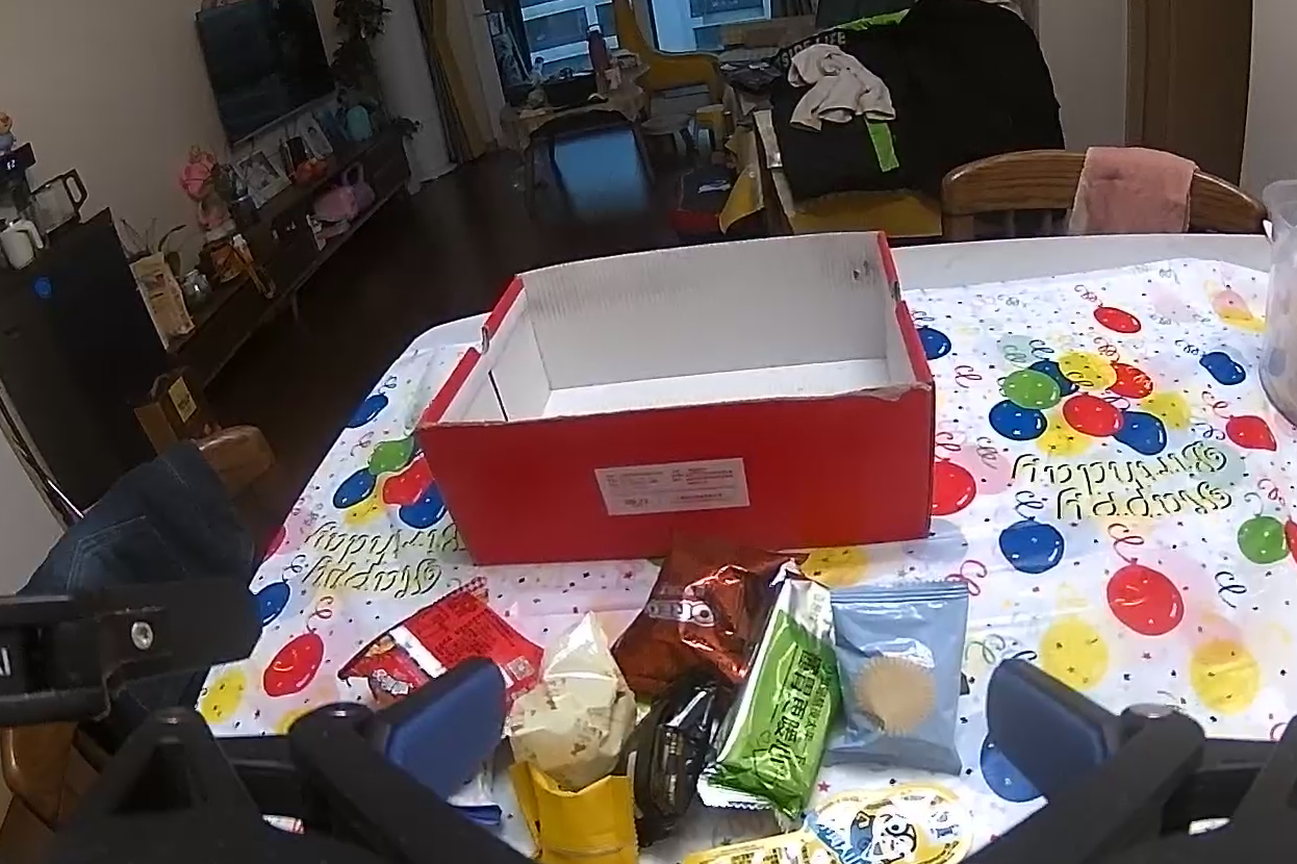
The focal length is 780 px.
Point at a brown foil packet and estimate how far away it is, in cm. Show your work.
Pixel: (712, 594)
Endpoints: (672, 681), (722, 544)
Span in the image = √((722 − 672)² + (681 − 544)²) = 146 px
Actual span ≈ 7.2 cm
Distance = focal length × actual span ÷ span in the image = 780 × 7.2 ÷ 146 = 38.5 cm
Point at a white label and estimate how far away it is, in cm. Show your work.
Pixel: (677, 486)
Endpoints: (601, 492), (745, 482)
Span in the image = √((745 − 601)² + (492 − 482)²) = 144 px
Actual span ≈ 8.0 cm
Distance = focal length × actual span ÷ span in the image = 780 × 8.0 ÷ 144 = 43.3 cm
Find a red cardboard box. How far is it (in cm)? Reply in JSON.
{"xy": [689, 350], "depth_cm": 60.3}
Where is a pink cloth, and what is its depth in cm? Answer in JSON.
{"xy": [1134, 191], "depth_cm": 88.1}
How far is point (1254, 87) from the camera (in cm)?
102.8
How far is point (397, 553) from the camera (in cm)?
49.3
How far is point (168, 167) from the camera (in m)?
2.315
